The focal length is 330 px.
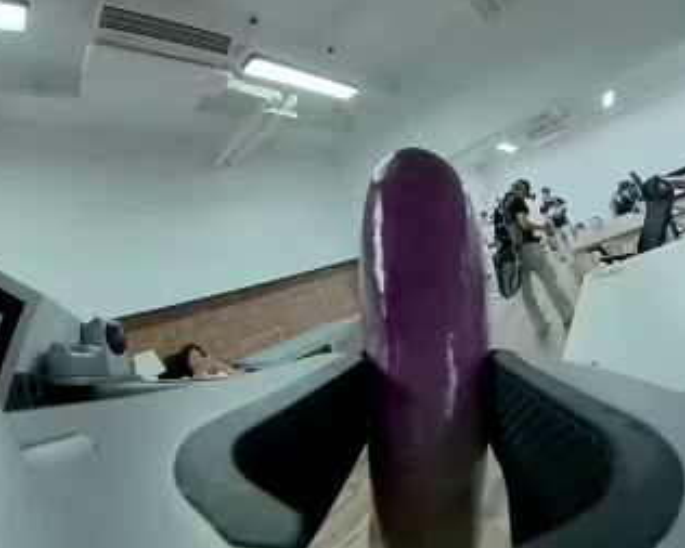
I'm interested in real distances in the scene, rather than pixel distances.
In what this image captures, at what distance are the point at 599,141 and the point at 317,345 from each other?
6.916 meters

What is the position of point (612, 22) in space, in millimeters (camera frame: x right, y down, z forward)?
(2472, -2345, 1787)

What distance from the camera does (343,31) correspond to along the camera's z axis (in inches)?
102.51

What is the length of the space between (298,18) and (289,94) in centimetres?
68.6

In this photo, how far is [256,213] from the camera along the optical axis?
3.808 m

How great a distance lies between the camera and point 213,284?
3.386m

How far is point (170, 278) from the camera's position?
312.3 cm

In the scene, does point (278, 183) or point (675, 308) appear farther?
point (278, 183)

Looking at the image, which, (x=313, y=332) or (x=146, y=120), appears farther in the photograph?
(x=313, y=332)

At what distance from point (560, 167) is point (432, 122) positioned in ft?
15.098

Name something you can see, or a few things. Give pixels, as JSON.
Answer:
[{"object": "eggplant", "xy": [428, 338]}]

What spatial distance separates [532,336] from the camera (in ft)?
9.755

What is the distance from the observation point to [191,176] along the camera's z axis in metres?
3.340

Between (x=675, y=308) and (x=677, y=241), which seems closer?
(x=675, y=308)

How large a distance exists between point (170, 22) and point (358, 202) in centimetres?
346.4

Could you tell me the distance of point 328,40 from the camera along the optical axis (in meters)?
2.677

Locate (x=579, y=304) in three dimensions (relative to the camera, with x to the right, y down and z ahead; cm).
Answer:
(91.5, 16.3, 108.7)

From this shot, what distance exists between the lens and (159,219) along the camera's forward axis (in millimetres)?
3101
